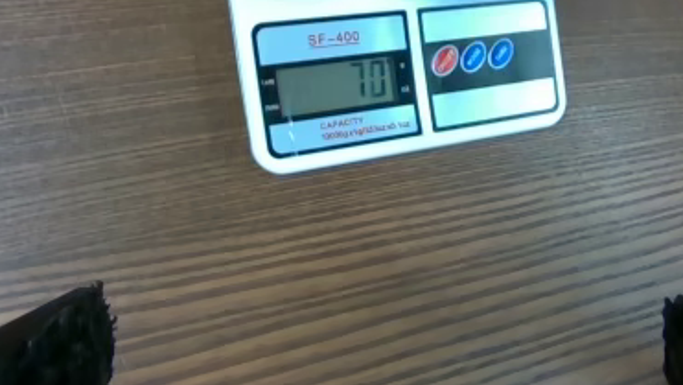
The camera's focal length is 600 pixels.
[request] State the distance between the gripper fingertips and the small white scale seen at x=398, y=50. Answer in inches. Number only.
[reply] 7.0
